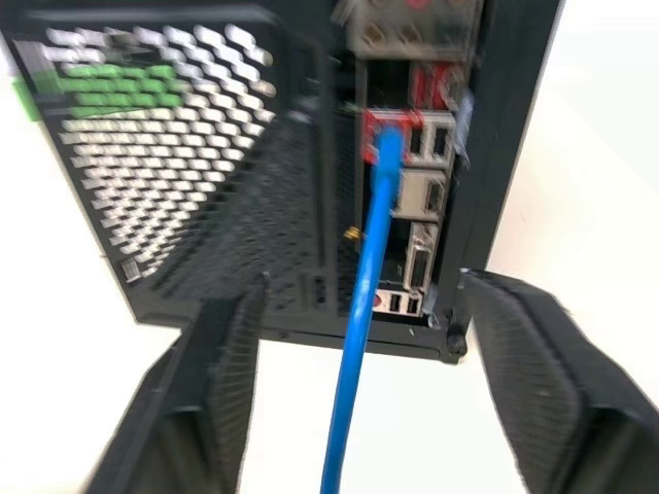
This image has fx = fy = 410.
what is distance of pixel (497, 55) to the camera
The camera is 128 mm from pixel (497, 55).

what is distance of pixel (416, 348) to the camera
The camera is 217 mm from pixel (416, 348).

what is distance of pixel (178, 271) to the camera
The camera is 208 mm from pixel (178, 271).

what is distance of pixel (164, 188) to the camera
The camera is 177 mm from pixel (164, 188).

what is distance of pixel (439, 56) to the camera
The camera is 131 mm from pixel (439, 56).

